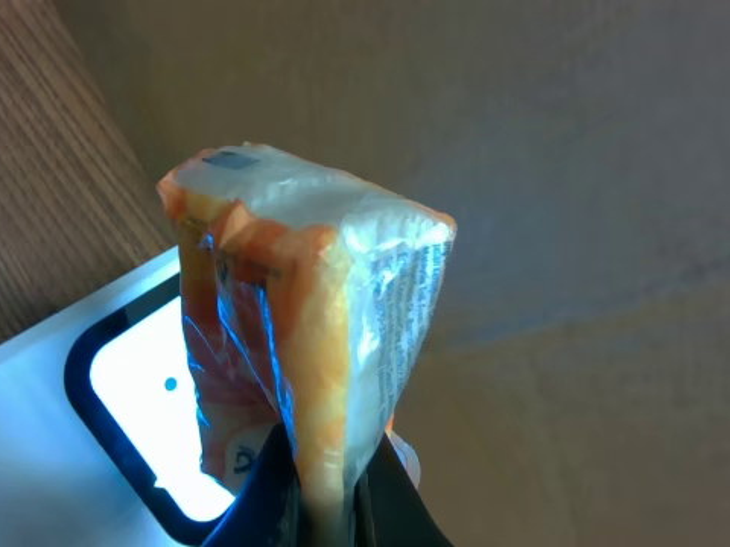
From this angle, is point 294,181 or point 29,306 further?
point 29,306

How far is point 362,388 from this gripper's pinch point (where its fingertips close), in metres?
0.03

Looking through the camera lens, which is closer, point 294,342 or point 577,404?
point 294,342

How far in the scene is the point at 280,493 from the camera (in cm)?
6.3

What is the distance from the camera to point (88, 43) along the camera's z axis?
0.25 meters

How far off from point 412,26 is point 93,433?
0.18 meters

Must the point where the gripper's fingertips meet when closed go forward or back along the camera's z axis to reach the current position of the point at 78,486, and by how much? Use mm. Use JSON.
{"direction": "forward", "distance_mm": 27}

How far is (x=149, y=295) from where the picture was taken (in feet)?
0.47

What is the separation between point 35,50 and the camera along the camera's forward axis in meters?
0.23

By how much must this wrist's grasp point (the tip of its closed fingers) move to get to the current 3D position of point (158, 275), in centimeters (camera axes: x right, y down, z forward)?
(-5.7, -3.4, 5.0)

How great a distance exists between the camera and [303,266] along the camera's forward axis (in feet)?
0.20

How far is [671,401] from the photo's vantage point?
0.20 meters

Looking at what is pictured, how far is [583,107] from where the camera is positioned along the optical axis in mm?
180

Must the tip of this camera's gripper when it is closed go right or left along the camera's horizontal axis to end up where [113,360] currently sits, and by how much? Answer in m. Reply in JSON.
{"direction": "left", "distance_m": 0.065}

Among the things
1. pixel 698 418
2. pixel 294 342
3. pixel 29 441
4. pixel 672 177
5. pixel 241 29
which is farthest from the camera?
pixel 241 29

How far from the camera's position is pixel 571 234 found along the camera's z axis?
0.640ft

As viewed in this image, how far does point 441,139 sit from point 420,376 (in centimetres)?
11.1

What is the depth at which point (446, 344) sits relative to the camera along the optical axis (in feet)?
0.76

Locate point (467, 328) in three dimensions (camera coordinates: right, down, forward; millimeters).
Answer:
(46, 25, 224)

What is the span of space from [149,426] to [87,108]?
181 millimetres

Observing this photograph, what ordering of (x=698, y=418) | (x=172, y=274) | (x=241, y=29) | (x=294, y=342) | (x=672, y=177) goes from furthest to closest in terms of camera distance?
(x=241, y=29), (x=698, y=418), (x=672, y=177), (x=172, y=274), (x=294, y=342)

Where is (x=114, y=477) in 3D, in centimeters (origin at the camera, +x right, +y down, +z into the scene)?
(-6.6, 5.4, 12.6)

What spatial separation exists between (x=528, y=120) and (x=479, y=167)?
0.99 inches

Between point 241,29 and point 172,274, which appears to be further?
point 241,29

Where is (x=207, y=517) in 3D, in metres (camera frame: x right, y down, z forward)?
(-0.045, 0.070, 0.139)

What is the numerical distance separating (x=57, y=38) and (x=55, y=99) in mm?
39

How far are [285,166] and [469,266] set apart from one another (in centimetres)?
14.6
